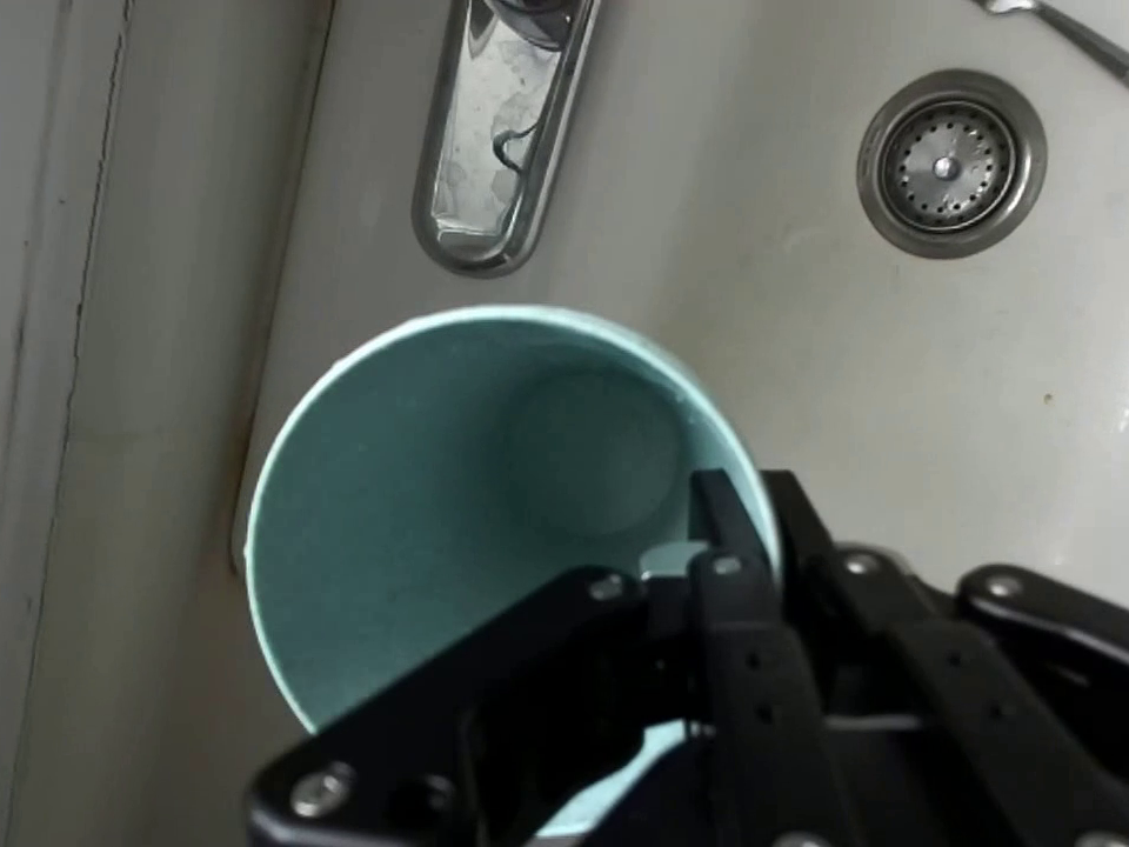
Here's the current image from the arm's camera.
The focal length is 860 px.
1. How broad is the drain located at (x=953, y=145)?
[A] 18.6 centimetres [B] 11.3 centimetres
B
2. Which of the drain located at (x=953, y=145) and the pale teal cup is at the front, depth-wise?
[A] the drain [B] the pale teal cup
B
